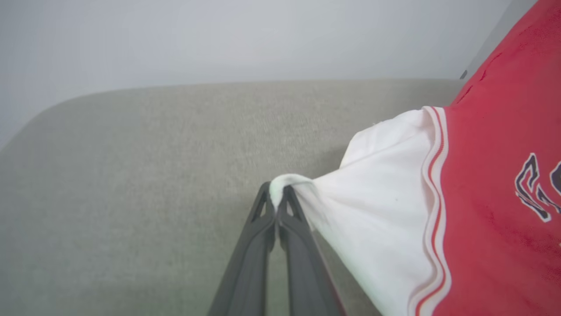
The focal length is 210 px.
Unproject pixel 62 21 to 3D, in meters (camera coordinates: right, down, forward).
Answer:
(-0.403, -0.269, 0.370)

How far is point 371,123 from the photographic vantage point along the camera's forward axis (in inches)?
9.98

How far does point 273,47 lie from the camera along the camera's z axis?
1.498 ft

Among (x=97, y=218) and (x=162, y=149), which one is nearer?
(x=97, y=218)

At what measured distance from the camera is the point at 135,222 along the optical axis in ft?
0.586

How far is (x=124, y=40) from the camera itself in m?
0.410

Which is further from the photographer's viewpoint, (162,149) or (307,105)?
(307,105)

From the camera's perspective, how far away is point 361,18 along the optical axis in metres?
0.429

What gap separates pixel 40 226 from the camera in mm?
178

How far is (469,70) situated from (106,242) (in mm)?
814

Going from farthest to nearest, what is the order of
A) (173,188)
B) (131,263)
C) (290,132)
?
(290,132) → (173,188) → (131,263)

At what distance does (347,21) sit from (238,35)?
22.3 centimetres

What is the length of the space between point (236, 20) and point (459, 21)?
480 millimetres

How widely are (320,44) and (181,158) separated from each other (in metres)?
0.401

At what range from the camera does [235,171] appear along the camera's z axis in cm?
20.8

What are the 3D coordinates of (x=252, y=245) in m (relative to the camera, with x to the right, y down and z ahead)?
(-0.009, 0.024, 0.067)

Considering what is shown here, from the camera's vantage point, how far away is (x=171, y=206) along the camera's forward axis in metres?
0.186

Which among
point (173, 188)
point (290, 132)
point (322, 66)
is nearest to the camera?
point (173, 188)

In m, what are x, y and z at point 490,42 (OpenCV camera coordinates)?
(0.510, -0.302, 0.492)

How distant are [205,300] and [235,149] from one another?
0.136m

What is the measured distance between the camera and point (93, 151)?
0.749ft

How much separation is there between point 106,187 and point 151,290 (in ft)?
0.368

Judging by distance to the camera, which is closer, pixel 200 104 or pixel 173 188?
pixel 173 188
